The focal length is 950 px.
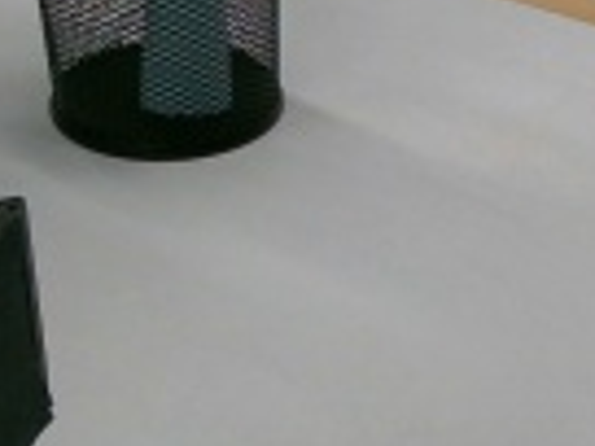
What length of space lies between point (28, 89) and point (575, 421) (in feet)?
0.778

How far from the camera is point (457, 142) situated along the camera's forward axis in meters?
0.338

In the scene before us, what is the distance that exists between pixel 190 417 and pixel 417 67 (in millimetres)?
207

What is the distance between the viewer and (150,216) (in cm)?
29.7

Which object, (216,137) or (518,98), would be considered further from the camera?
(518,98)

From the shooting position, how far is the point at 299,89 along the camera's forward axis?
0.370 m

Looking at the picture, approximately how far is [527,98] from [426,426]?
18.2 cm

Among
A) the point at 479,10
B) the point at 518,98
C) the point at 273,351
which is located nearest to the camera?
the point at 273,351

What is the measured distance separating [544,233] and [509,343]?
0.175ft

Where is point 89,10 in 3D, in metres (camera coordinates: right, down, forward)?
(-0.063, -0.066, 0.298)

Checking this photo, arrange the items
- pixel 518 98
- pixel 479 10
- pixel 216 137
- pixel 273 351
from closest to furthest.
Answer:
pixel 273 351 → pixel 216 137 → pixel 518 98 → pixel 479 10

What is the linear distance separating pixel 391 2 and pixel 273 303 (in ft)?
0.754

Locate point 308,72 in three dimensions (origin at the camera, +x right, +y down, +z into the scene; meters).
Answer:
(0.005, -0.061, 0.382)

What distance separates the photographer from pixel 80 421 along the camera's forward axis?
0.227 metres

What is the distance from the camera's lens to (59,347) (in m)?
0.248

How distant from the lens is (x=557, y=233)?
11.43 inches

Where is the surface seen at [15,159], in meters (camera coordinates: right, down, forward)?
(-0.092, -0.021, 0.323)

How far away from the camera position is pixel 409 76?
15.03 inches

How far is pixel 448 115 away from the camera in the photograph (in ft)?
1.162

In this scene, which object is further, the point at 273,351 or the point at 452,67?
the point at 452,67

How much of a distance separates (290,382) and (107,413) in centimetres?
4.4

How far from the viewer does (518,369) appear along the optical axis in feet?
0.793
